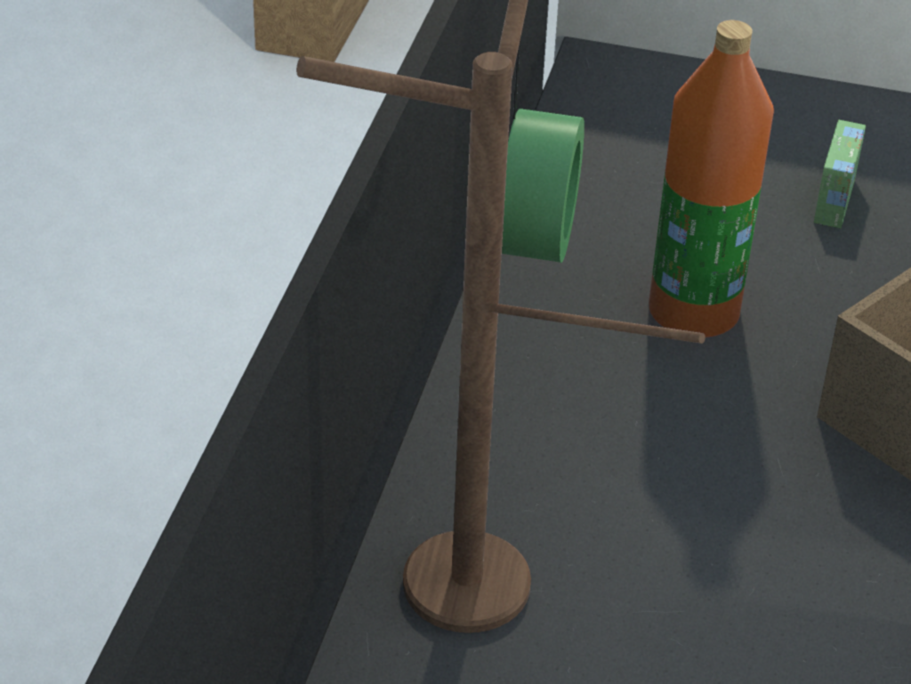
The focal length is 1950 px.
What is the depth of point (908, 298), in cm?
174.0
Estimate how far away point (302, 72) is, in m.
1.208
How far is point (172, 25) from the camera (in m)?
3.909
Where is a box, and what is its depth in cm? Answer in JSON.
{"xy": [839, 174], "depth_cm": 192.8}
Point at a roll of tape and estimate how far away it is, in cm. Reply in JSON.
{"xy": [542, 183], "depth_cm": 142.0}
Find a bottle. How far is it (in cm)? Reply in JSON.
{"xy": [711, 189], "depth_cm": 172.2}
